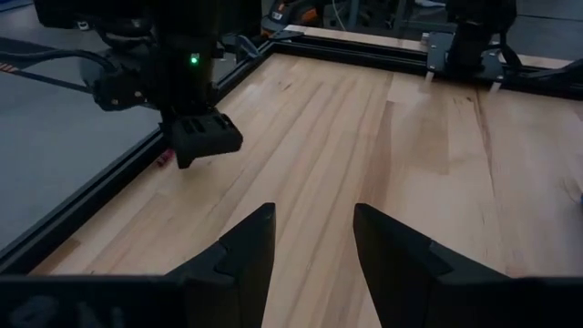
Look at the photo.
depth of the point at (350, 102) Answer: ~18 inches.
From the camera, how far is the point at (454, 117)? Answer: ~17 inches.
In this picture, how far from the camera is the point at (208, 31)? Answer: ~10 inches.
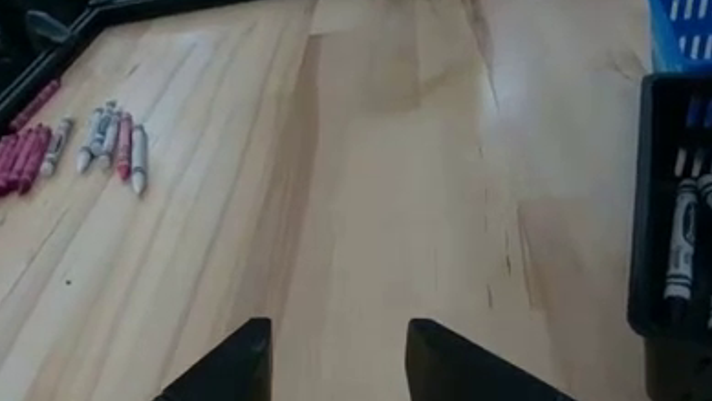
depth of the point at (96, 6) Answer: ~26 inches.
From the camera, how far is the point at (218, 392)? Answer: ~3 inches.
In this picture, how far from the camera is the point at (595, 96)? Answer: ~15 inches.
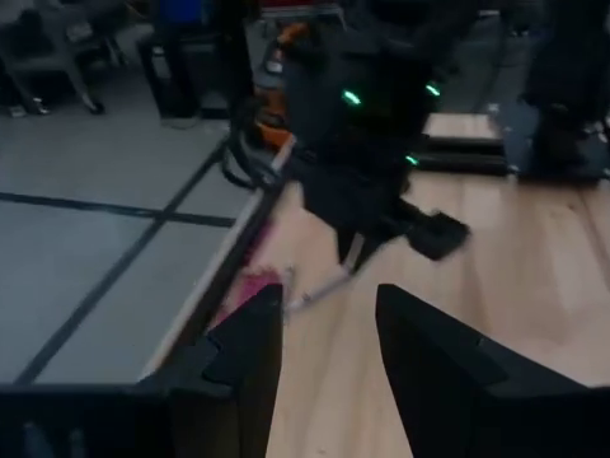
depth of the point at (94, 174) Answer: ~96 inches.
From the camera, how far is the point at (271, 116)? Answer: ~86 inches.
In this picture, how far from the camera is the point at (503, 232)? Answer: ~19 inches.
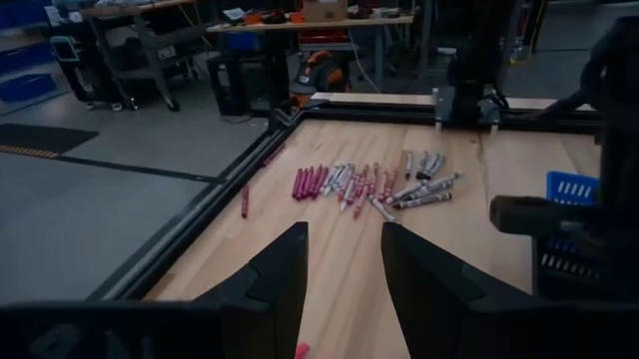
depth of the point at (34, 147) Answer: ~115 inches.
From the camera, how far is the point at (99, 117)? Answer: ~136 inches.
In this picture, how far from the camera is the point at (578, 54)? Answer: ~141 inches.
